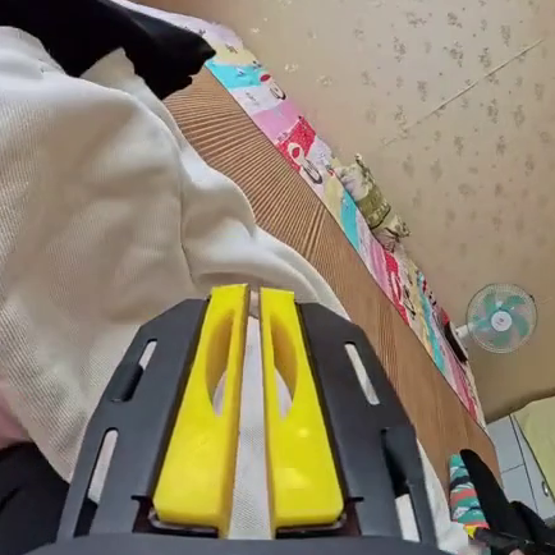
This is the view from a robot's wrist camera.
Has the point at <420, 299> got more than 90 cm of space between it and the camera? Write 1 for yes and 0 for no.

1

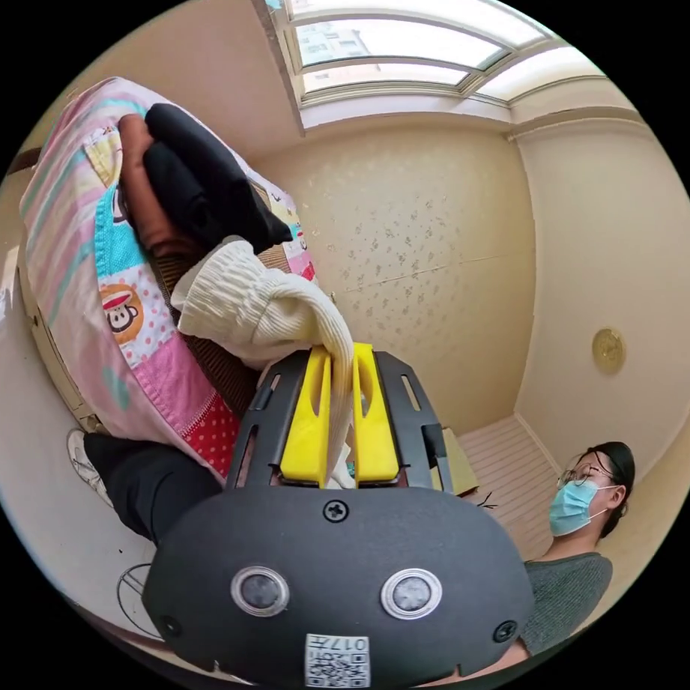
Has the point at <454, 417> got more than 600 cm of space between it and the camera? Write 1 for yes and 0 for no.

0

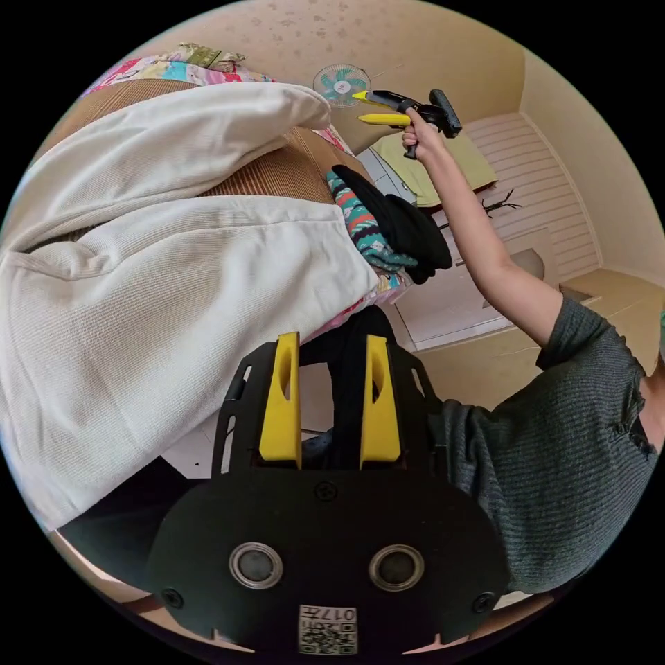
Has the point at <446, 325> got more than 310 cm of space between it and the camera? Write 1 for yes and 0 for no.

0

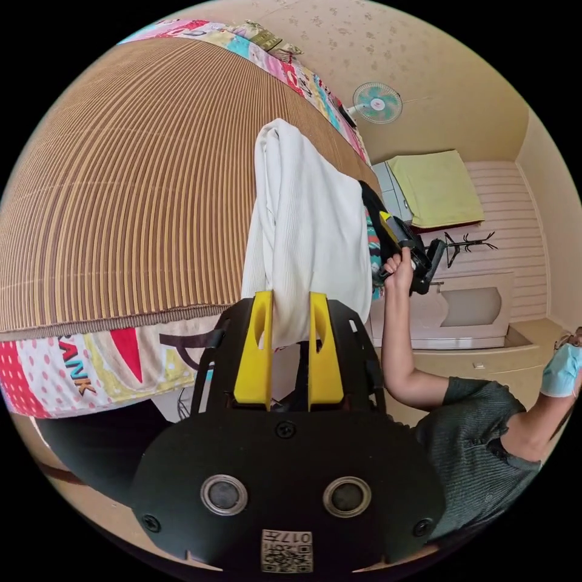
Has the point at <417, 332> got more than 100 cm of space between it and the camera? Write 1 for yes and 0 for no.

1

